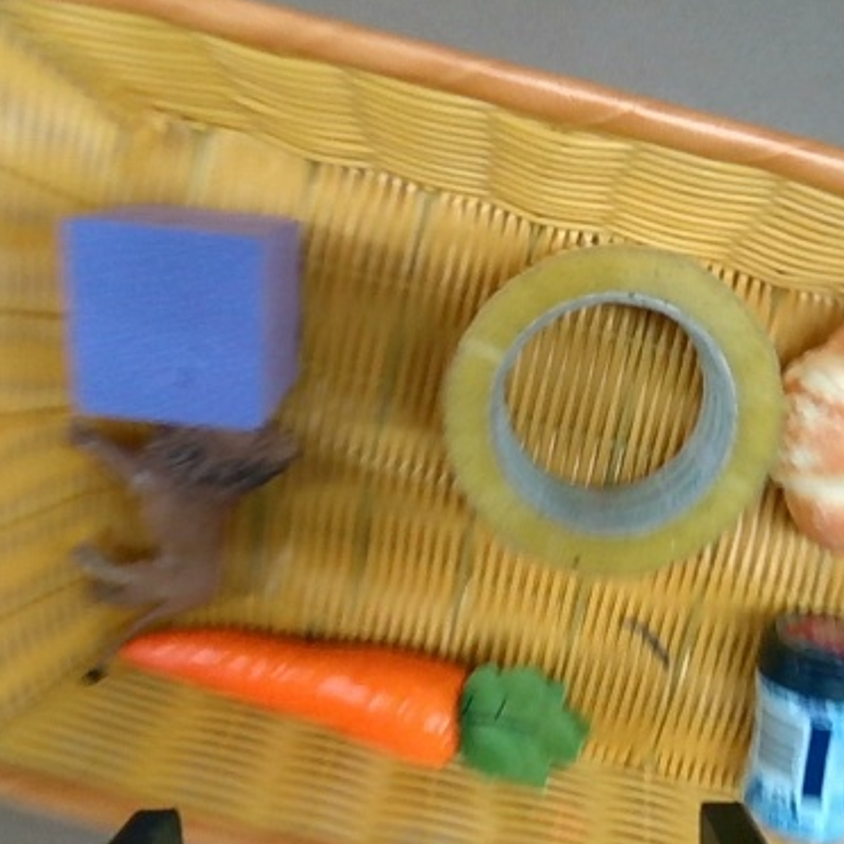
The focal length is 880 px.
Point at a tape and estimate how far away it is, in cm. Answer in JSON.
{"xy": [475, 414], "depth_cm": 28.7}
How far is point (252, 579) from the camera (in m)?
0.357
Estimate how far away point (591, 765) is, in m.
0.371
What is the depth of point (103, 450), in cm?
31.3
